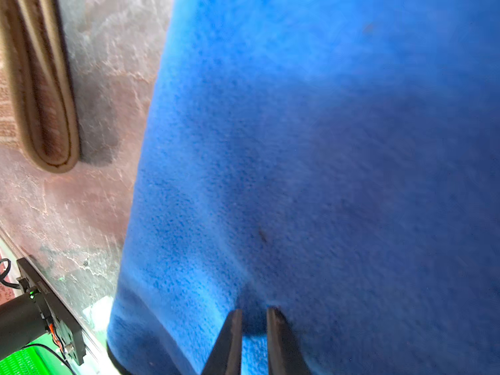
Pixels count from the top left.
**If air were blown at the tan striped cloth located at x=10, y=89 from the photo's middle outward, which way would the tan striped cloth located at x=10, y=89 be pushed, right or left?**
left

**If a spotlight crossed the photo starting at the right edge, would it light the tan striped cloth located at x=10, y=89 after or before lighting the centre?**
after

